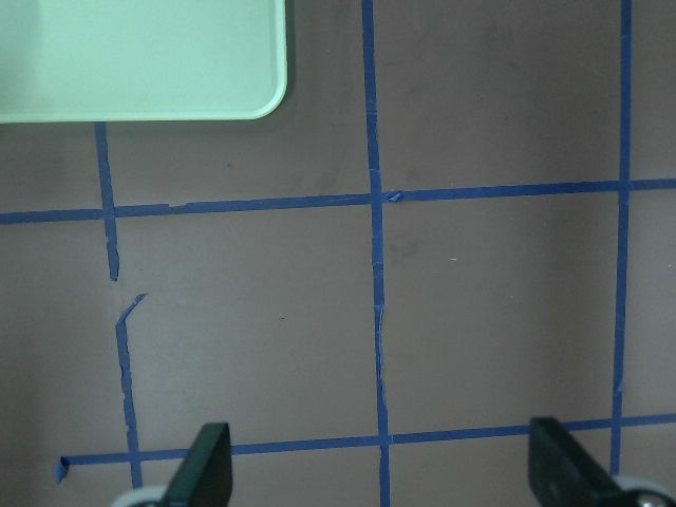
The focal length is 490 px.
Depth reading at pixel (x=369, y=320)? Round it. Depth: 0.47m.
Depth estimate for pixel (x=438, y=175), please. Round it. 0.46m.
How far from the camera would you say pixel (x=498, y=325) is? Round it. Around 0.48m.
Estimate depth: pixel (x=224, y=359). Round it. I'd say 0.47m.
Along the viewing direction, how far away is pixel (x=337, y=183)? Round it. 0.45m from the camera.
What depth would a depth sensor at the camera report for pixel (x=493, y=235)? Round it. Approximately 0.47m.
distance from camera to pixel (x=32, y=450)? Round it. About 0.47m.
